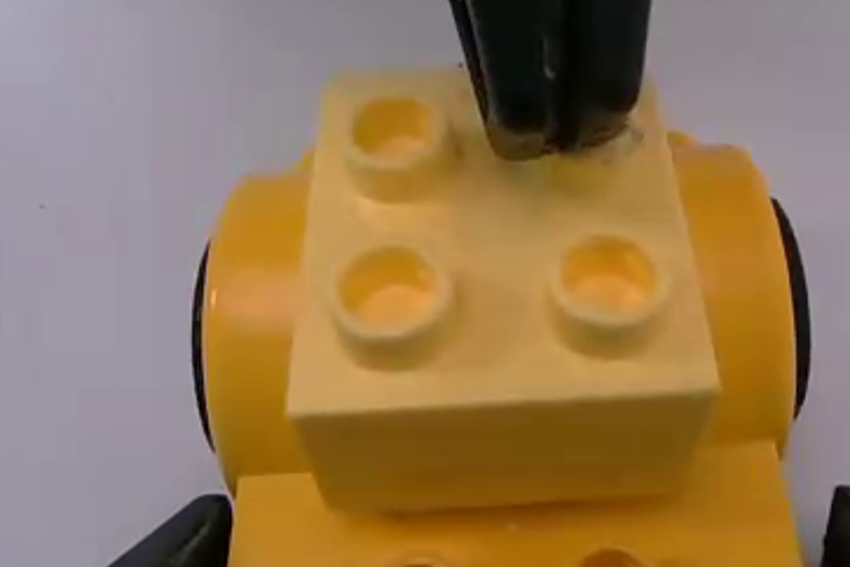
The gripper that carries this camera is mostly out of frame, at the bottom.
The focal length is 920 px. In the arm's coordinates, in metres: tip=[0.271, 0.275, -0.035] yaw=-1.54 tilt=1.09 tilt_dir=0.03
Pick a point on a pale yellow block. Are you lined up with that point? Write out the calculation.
Pale yellow block: at (502, 340)
Going straight down, the gripper lands at: (536, 547)
Gap right in the picture ≈ -0.002 m
Gap up in the picture ≈ 0.005 m
Picture right, in the arm's axes = (cos(yaw), sin(yaw)) = (cos(-1.54), sin(-1.54)) = (0.031, -1.000)
Picture up, in the arm's axes = (-sin(yaw), cos(yaw)) = (1.000, 0.031)
Move = gap right × picture right + gap up × picture up = -0.002 × (0.031, -1.000) + 0.005 × (1.000, 0.031) = (0.005, 0.002) m
New position = tip + move = (0.271, 0.275) + (0.005, 0.002) = (0.276, 0.277) m
Length of the move = √(0.005² + 0.002²) = 0.005 m
Lined up (within 0.02 m)? 0.005 < 0.02, so yes
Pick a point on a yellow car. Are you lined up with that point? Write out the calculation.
Yellow car: at (263, 317)
Going straight down, the gripper lands at: (536, 547)
Gap right in the picture ≈ -0.024 m
Gap up in the picture ≈ 0.014 m
Picture right, in the arm's axes = (cos(yaw), sin(yaw)) = (cos(-1.54), sin(-1.54)) = (0.031, -1.000)
Picture up, in the arm's axes = (-sin(yaw), cos(yaw)) = (1.000, 0.031)
Move = gap right × picture right + gap up × picture up = -0.024 × (0.031, -1.000) + 0.014 × (1.000, 0.031) = (0.013, 0.024) m
New position = tip + move = (0.271, 0.275) + (0.013, 0.024) = (0.284, 0.299) m
Length of the move = √(0.013² + 0.024²) = 0.027 m
Lined up (within 0.02 m)? 0.027 ≥ 0.02, so no
